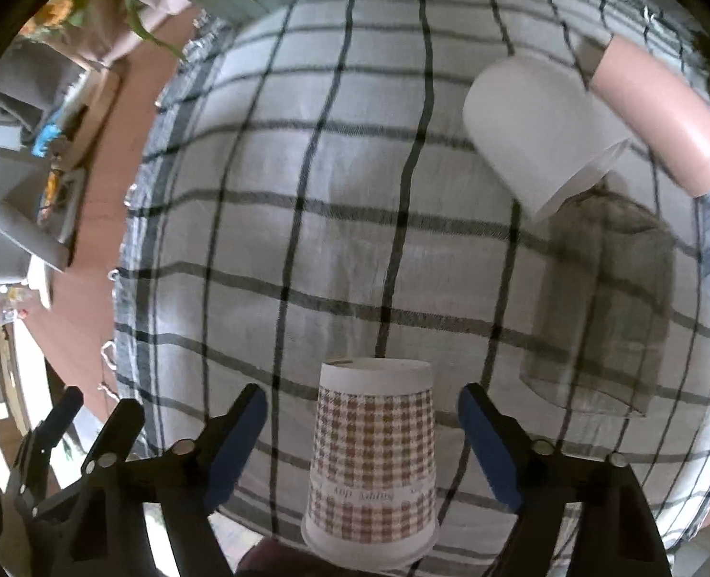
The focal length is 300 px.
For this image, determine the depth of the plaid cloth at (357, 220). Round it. The plaid cloth at (357, 220) appears at a camera distance of 16 centimetres.
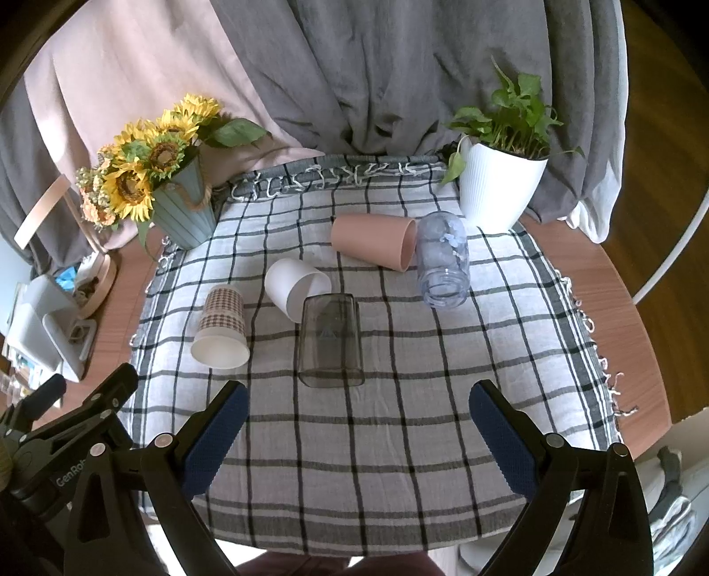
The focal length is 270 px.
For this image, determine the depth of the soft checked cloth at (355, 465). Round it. The soft checked cloth at (355, 465) appears at a camera distance of 25 centimetres.
